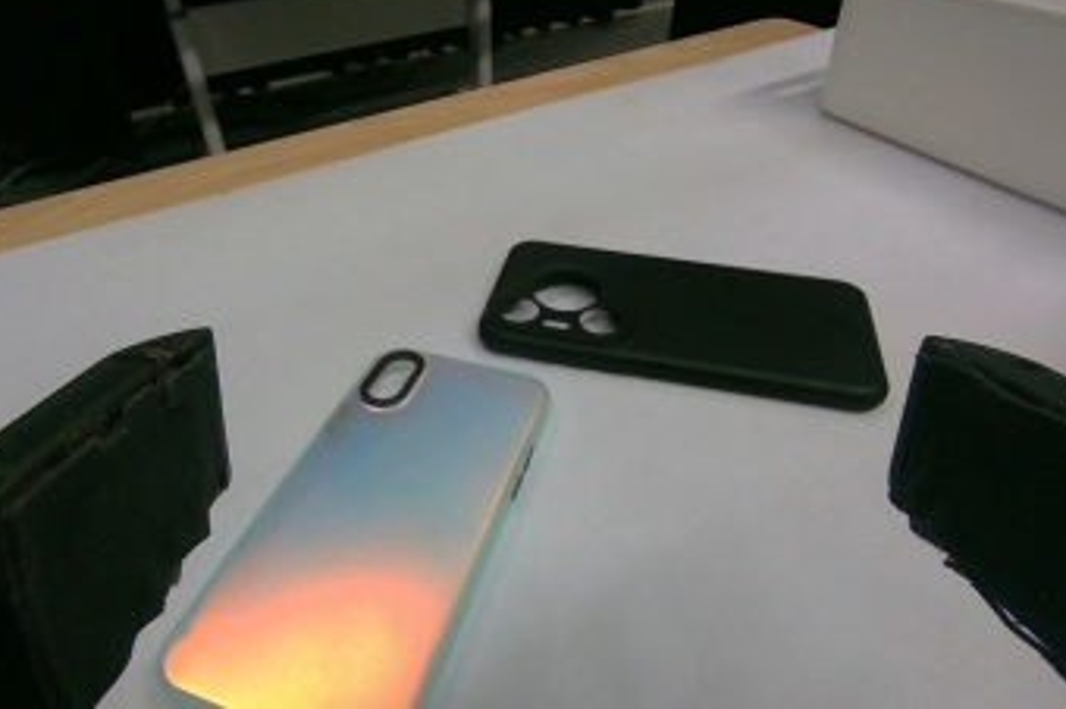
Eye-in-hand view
Query: How long does the black case at (685, 321) measure from end to end? Roughly is fine.
Result: 161 mm
Query: I want to know how far the black case at (685, 321) is from the iridescent case at (380, 553). Roughly is fine.
Result: 159 mm
Query: Please tell me the depth of the tray as seen from the camera. Roughly is fine.
Result: 365 mm
